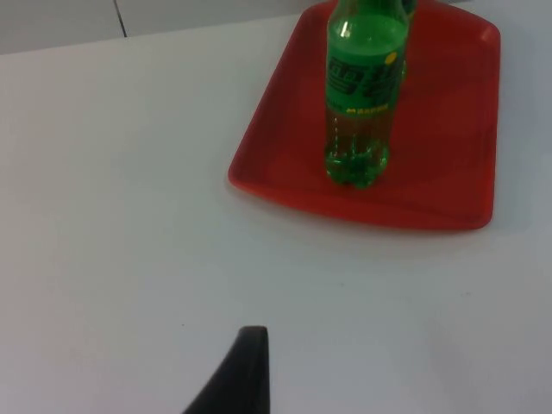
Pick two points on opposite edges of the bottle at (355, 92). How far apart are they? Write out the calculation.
True size ≈ 6.0 cm
Edges: (326, 92), (398, 94)
Apparent size = √((398 - 326)² + (94 - 92)²) = 72 px
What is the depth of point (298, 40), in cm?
66.8
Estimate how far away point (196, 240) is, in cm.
49.4
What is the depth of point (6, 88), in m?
0.655
